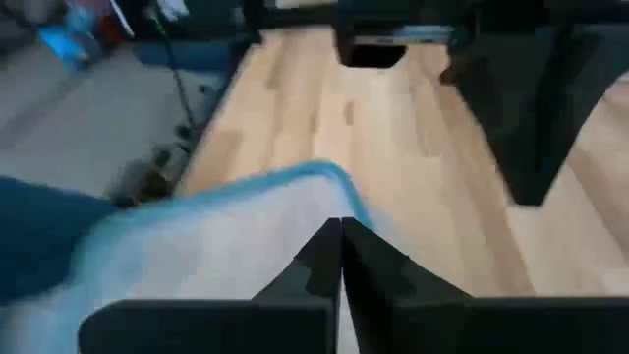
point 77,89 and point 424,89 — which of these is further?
point 77,89

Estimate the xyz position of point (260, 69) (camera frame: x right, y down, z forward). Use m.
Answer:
(-0.087, -0.176, 0.516)

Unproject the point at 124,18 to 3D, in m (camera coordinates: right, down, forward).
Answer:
(-0.381, -0.320, 0.632)

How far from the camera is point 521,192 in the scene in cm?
13.8

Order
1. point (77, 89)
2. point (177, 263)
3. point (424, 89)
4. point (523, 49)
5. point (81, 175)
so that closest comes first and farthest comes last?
point (523, 49) → point (177, 263) → point (424, 89) → point (81, 175) → point (77, 89)

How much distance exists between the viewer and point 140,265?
26.9cm

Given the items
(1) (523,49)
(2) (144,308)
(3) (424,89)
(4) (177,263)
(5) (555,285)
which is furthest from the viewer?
(3) (424,89)

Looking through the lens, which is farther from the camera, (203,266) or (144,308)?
(203,266)

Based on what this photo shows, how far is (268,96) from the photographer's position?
0.453 meters

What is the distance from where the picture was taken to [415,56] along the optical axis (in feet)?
1.540

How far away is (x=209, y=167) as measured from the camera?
1.201 ft

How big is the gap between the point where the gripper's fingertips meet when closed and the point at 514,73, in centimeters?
10.0

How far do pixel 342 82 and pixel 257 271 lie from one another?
30.0 centimetres

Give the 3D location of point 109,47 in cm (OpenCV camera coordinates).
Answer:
(-153.9, -97.9, 236.8)

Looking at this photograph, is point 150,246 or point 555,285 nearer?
point 555,285

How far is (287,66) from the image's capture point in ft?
1.664

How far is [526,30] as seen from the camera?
129 millimetres

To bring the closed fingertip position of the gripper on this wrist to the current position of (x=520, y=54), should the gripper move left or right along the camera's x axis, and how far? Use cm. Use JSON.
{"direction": "right", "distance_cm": 7.6}

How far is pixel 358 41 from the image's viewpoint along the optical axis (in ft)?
0.555

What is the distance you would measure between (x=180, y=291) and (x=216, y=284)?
29 mm

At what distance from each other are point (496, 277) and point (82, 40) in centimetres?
293.8

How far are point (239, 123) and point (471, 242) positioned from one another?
304 millimetres

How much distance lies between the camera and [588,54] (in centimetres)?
12.5

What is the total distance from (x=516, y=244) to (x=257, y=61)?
0.459 meters

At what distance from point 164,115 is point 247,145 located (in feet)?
4.896

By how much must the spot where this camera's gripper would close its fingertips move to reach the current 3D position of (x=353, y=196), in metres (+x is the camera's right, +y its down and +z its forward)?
(0.026, -0.002, 0.191)

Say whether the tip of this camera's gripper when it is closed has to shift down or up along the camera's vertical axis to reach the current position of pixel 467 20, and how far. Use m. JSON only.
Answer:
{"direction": "up", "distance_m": 0.087}
